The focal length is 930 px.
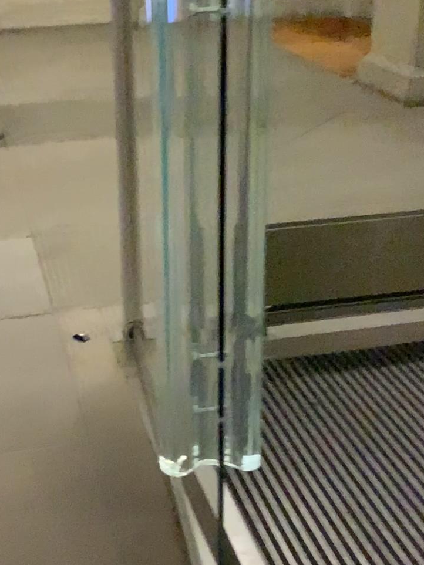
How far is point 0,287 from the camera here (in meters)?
3.74

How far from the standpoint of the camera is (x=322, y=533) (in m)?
2.35

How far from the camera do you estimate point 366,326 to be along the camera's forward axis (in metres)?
3.30

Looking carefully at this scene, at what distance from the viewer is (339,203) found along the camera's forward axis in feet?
15.4

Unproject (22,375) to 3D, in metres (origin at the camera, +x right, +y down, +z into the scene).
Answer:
(-0.63, 0.31, 3.07)

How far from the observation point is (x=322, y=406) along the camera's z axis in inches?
115

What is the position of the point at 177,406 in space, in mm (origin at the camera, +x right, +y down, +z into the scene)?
(-77, 268, 2033)

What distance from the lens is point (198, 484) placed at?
2.46m

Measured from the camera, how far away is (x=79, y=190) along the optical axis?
487cm

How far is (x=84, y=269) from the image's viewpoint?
12.8ft

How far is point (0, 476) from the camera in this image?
8.31ft

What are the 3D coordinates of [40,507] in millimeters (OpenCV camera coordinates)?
(-447, 586, 2412)
